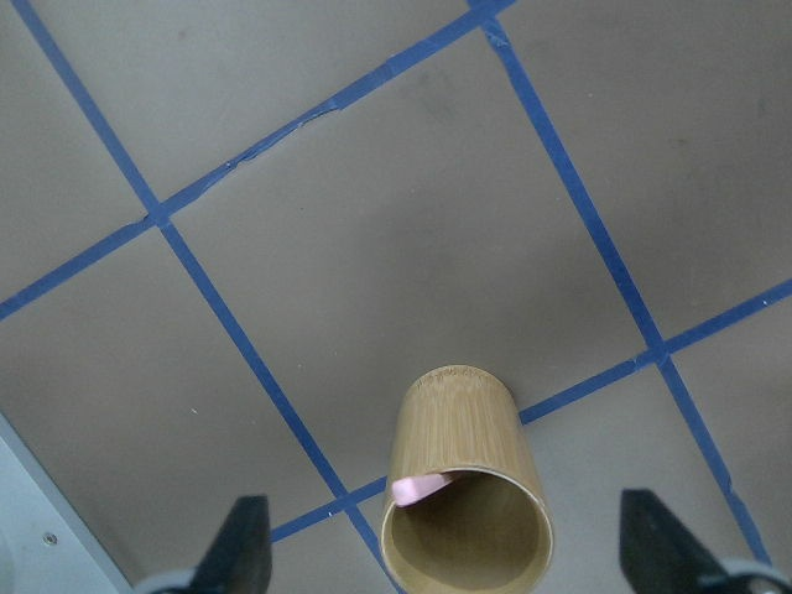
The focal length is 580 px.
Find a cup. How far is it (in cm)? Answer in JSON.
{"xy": [477, 537], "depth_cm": 32.3}
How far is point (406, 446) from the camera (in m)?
0.305
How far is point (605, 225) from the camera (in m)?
0.357
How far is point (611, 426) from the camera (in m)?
0.386
